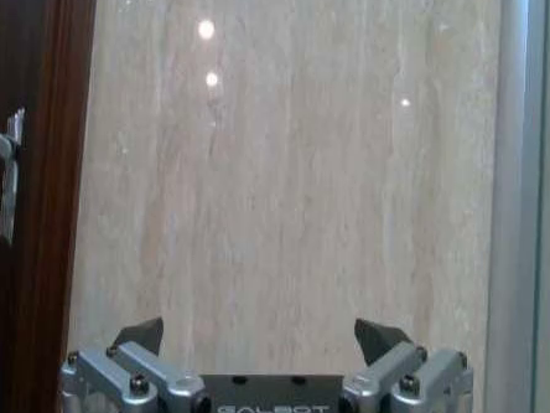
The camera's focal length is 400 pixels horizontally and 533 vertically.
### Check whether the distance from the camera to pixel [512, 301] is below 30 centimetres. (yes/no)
no

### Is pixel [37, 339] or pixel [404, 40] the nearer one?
pixel [37, 339]

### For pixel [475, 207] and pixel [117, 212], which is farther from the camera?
pixel [475, 207]

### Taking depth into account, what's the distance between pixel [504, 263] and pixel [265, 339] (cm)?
about 31.2 centimetres

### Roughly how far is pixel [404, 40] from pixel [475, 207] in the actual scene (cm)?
about 18.9 centimetres

